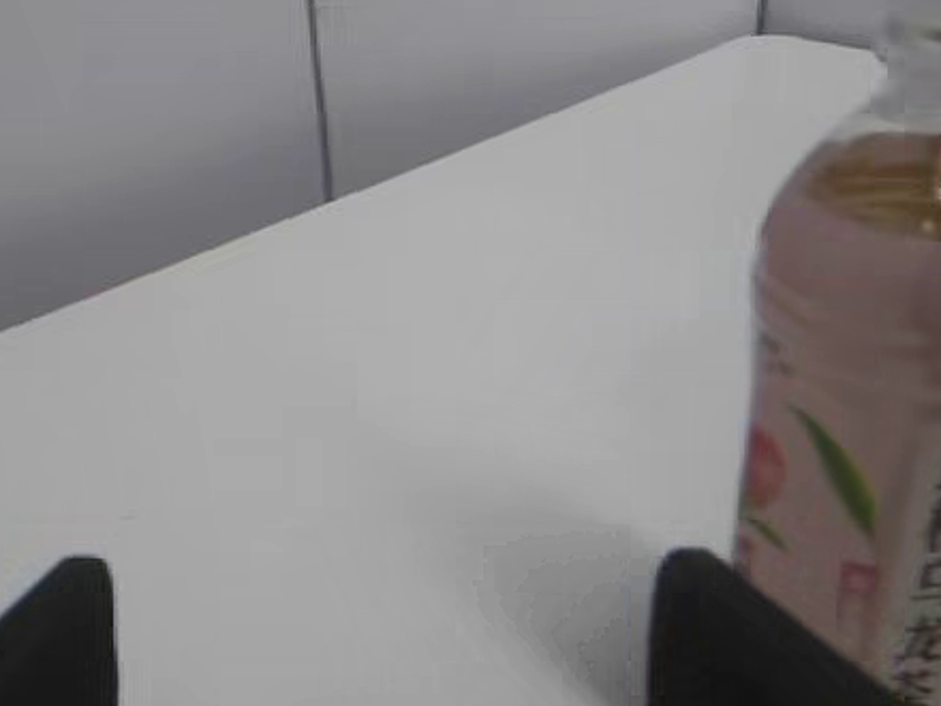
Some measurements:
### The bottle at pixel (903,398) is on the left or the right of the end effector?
right

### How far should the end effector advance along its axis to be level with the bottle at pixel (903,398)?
about 89 mm

